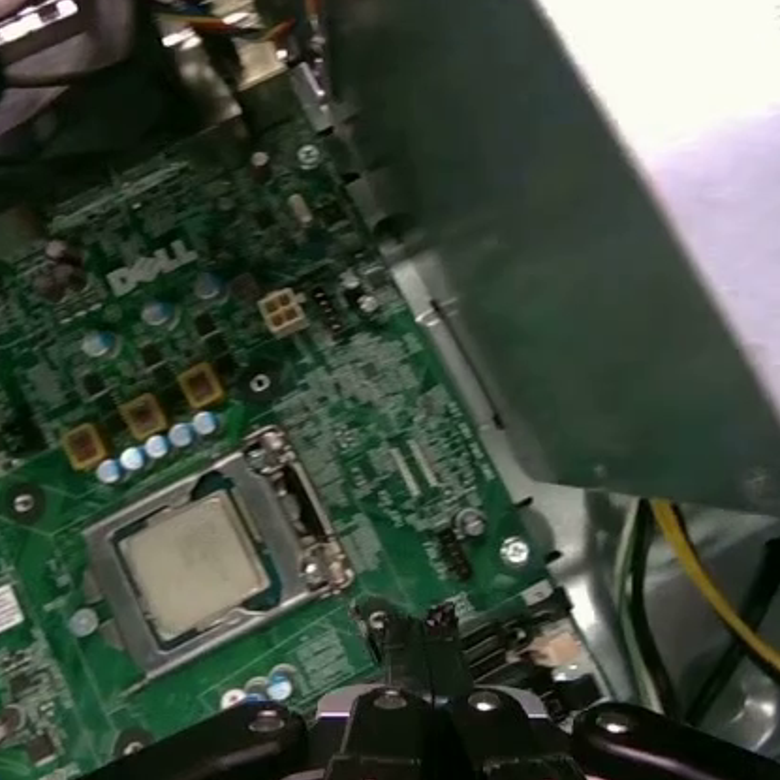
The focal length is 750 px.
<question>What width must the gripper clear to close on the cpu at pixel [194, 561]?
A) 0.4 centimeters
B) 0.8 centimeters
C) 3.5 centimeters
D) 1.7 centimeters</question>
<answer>C</answer>
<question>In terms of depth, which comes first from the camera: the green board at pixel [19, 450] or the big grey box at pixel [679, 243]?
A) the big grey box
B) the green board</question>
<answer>A</answer>
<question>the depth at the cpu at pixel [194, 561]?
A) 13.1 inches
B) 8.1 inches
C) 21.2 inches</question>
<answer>B</answer>
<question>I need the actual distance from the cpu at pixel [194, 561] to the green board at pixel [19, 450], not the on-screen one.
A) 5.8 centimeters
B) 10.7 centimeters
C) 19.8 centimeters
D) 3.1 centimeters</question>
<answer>A</answer>
